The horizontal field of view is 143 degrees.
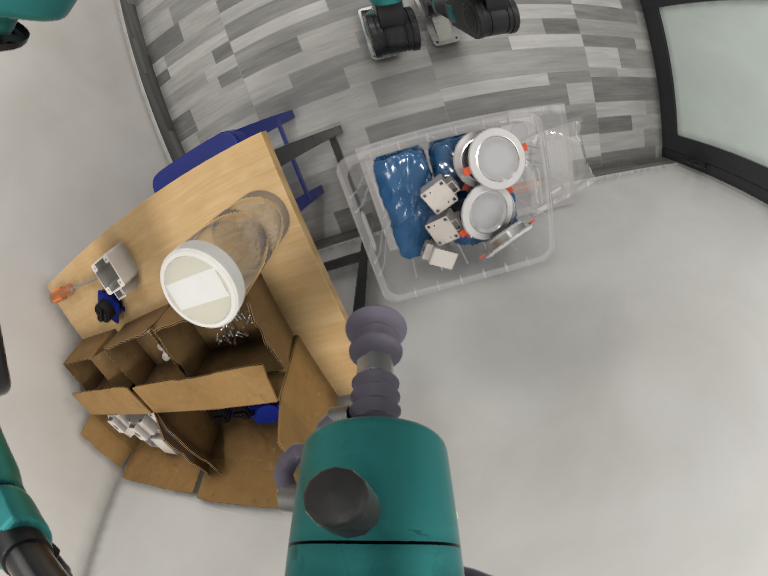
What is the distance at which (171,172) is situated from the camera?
563 mm

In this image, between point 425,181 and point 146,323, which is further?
point 425,181

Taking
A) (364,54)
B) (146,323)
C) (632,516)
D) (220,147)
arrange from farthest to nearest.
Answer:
(364,54) > (220,147) > (146,323) > (632,516)

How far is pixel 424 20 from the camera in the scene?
0.70m

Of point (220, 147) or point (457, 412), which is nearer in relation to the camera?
point (457, 412)

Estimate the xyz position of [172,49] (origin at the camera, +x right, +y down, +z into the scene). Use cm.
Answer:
(-77.6, -87.5, 69.5)

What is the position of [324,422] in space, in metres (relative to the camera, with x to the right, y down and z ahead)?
(-0.018, 0.041, 0.086)

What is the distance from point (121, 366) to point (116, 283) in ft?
0.49

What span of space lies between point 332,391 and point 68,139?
912 millimetres

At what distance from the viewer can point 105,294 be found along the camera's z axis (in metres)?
0.35

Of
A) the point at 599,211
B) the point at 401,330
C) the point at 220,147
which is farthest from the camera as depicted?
the point at 599,211

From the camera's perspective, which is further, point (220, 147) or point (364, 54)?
point (364, 54)

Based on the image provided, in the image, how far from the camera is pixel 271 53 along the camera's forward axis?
765 millimetres

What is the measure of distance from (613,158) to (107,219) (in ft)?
5.73

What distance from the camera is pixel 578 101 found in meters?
0.83

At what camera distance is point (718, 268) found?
1.244 feet

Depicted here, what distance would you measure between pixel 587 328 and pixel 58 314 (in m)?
1.03

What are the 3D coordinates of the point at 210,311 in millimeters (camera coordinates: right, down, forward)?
(-127, 17, 201)

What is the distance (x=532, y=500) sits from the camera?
0.858ft

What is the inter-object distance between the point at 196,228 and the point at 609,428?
0.57m

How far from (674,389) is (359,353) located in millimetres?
462

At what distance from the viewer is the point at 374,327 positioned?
11.2 cm

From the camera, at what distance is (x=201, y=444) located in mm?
424
